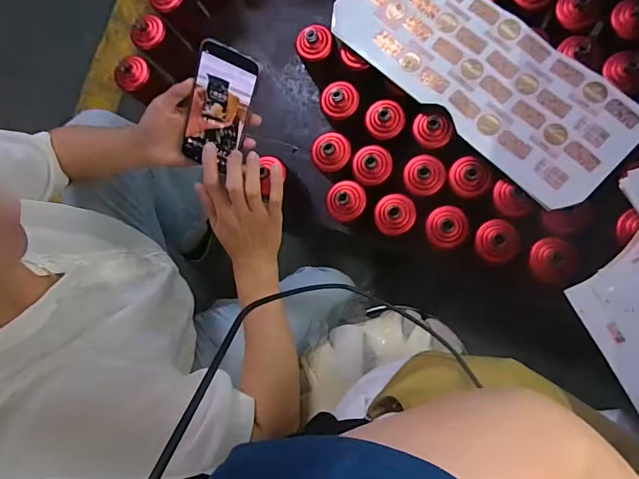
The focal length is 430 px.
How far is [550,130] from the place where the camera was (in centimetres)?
72.9

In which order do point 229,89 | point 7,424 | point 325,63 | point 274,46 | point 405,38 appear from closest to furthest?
point 7,424, point 229,89, point 405,38, point 325,63, point 274,46

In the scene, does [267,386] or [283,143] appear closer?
[267,386]

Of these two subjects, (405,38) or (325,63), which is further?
(325,63)

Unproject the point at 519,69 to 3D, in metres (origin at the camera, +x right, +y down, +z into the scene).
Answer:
(0.364, -0.309, 0.755)

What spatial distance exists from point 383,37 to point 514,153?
1.119 ft

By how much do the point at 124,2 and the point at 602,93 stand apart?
1.413 m

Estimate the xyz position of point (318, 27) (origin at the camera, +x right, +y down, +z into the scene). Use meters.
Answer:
(-0.001, -0.440, 0.899)

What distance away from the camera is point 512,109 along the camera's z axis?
0.754 meters

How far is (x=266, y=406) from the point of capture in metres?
0.544

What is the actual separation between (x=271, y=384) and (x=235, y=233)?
19.6 centimetres

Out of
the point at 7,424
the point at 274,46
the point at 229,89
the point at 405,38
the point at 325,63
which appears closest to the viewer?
the point at 7,424

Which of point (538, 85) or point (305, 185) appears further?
point (305, 185)

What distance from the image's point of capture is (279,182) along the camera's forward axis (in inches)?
20.57

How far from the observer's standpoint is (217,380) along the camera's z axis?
53.1 cm

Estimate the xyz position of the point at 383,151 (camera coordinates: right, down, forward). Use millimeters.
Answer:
(125, -171, 831)

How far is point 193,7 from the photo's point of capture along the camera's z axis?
1163 mm

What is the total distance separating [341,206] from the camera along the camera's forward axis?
0.825 m

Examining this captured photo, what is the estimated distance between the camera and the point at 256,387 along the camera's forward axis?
1.784ft

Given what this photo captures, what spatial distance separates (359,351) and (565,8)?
2.429ft

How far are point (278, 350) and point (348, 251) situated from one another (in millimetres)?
497

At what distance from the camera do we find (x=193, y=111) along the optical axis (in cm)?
56.5

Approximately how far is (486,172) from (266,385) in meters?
0.532
